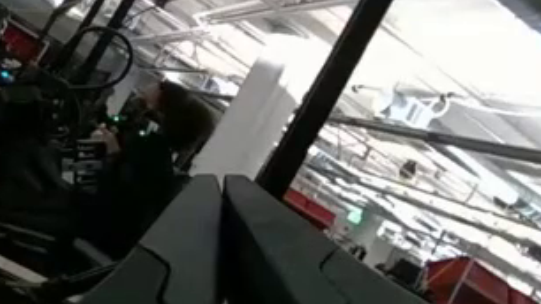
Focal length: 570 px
**Tell me the distance from the camera to pixel (301,136).
a: 1.68 m
b: 0.86 m
c: 0.44 m**
b

**Next: pixel (198,299) or pixel (536,27), which is closer to the camera?
a: pixel (198,299)
b: pixel (536,27)**
a

**How far is it from pixel (285,214) over to pixel (230,195)? Round it.**
0.01 m

**Less than 2.7 m from the camera: is that where pixel (506,220) is?
a: No
b: Yes**
a

**Which is the more distant of pixel (230,195) and pixel (345,299)?
a: pixel (345,299)
b: pixel (230,195)**
b

**Pixel (198,299) is how far from pixel (301,136)?
a: 1.32 m
b: 0.80 m**
b

